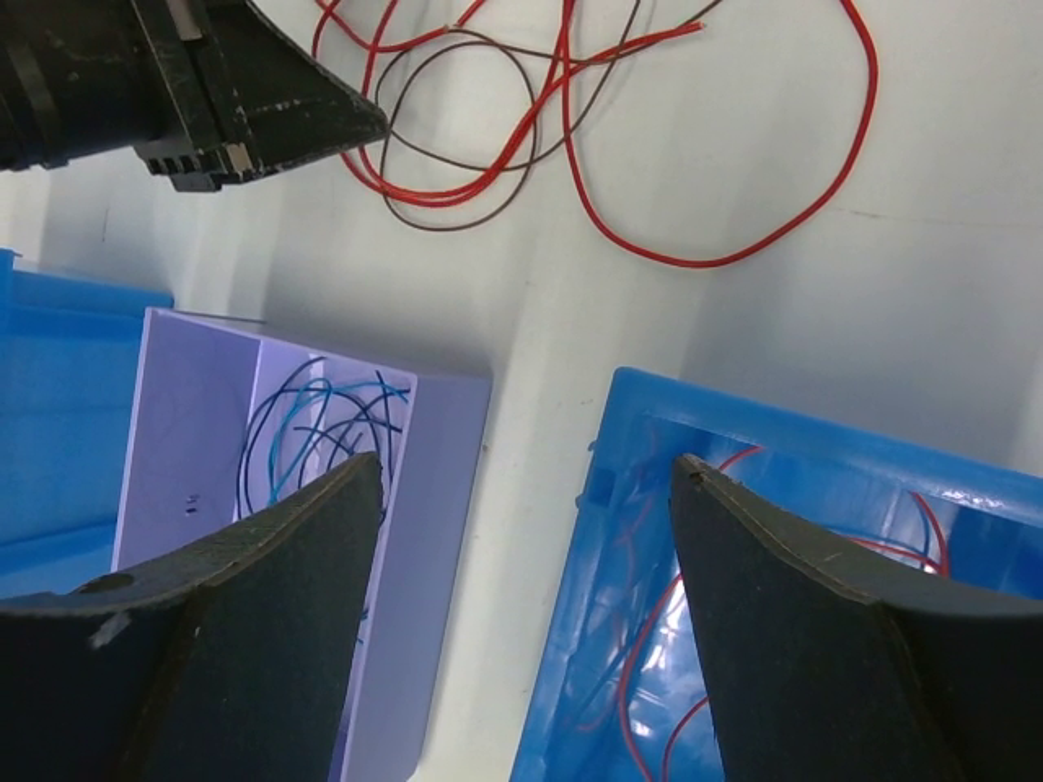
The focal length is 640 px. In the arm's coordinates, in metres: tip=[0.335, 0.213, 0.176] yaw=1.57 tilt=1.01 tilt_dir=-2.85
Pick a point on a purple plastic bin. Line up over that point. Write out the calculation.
Purple plastic bin: pixel (207, 370)
Going straight down, the gripper lands at: (590, 458)
Gap right in the picture ≈ -0.250 m
Gap up in the picture ≈ 0.043 m
Picture right, in the arm's axes = (cos(yaw), sin(yaw)) = (cos(1.57), sin(1.57)) = (0.001, 1.000)
Picture up, in the arm's axes = (-sin(yaw), cos(yaw)) = (-1.000, 0.001)
Move = gap right * picture right + gap up * picture up = -0.250 * (0.001, 1.000) + 0.043 * (-1.000, 0.001) = (-0.043, -0.250) m
New position = tip + move = (0.335, 0.213) + (-0.043, -0.250) = (0.292, -0.037) m
Distance to move = sqrt((-0.043)^2 + (-0.250)^2) = 0.254 m
Lined up before the move (within 0.02 m)? 0.254 >= 0.02, so no
